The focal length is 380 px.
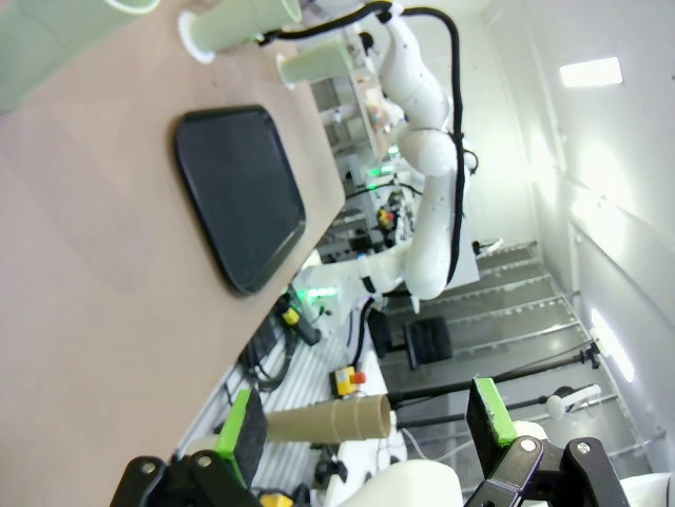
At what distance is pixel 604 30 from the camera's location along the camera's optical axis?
220.7 centimetres

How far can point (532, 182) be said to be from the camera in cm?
486.2

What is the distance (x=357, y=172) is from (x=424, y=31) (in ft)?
9.861

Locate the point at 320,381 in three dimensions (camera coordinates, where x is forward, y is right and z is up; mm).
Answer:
(1035, -48, -341)

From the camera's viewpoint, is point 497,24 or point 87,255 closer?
point 87,255

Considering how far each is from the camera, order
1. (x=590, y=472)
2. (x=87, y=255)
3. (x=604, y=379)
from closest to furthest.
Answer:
(x=590, y=472), (x=87, y=255), (x=604, y=379)

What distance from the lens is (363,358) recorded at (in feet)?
4.273

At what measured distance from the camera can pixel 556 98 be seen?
348.9 cm

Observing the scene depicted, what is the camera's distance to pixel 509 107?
4.612 metres

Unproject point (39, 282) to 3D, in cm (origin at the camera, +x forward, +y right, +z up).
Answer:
(23.2, -22.9, -1.8)

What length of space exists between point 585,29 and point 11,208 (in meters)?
3.889

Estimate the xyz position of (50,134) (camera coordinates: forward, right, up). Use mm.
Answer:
(255, -249, 108)

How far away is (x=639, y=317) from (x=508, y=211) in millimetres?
2652

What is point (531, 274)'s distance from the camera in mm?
4747

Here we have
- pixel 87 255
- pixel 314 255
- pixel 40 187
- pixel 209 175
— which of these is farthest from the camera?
pixel 314 255

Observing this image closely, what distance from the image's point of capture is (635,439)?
241.1cm

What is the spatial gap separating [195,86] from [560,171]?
4529mm

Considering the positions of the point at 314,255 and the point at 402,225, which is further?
the point at 402,225

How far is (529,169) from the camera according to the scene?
190.34 inches

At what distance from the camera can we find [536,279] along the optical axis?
4.623 meters

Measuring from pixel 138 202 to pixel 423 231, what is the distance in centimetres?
70.7

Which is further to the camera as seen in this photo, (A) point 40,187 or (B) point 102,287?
(B) point 102,287

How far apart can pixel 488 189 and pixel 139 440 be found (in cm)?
536.2
